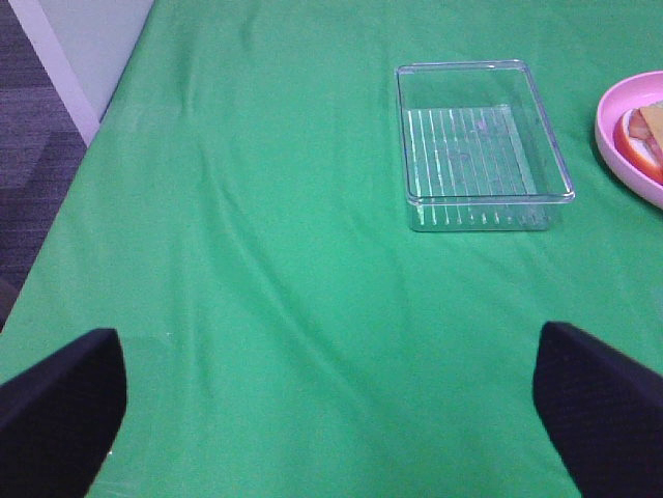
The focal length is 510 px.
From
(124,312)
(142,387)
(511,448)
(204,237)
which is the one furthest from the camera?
(204,237)

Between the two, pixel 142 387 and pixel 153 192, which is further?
pixel 153 192

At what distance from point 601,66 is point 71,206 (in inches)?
23.32

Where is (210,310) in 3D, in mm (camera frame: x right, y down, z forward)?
(-95, 67, 409)

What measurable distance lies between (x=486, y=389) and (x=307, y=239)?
18.9 centimetres

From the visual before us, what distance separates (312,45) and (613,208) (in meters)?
0.40

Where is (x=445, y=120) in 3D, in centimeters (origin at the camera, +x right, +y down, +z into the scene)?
(12.4, -11.3, 54.7)

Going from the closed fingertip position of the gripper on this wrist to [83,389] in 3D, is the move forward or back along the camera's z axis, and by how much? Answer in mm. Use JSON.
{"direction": "back", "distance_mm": 20}

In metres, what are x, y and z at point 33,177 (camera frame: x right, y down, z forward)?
(-0.946, -0.155, 1.650)

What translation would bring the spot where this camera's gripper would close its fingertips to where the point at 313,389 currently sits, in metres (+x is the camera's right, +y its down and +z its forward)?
(-0.011, 0.084, 0.244)

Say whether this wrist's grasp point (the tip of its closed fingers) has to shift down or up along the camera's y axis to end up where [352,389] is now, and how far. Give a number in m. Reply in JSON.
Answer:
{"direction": "down", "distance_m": 0.084}

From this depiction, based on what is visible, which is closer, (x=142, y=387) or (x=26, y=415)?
(x=26, y=415)

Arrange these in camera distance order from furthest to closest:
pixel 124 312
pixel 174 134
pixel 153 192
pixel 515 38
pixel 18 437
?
1. pixel 515 38
2. pixel 174 134
3. pixel 153 192
4. pixel 124 312
5. pixel 18 437

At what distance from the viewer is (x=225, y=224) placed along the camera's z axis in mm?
466

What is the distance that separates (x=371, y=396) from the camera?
1.181ft

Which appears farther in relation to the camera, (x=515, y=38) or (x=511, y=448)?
(x=515, y=38)

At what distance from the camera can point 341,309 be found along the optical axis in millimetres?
405

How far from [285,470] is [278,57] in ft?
1.57

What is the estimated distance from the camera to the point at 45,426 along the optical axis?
0.09 m

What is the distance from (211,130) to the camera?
553 mm

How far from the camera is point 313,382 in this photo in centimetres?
36.8

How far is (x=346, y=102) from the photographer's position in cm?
57.5

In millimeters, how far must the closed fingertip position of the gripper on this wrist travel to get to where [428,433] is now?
255

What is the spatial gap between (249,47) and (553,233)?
1.420 ft

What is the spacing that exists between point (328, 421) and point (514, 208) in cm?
23.0

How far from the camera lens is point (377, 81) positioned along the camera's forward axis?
597 mm

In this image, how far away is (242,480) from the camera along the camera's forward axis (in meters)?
0.33
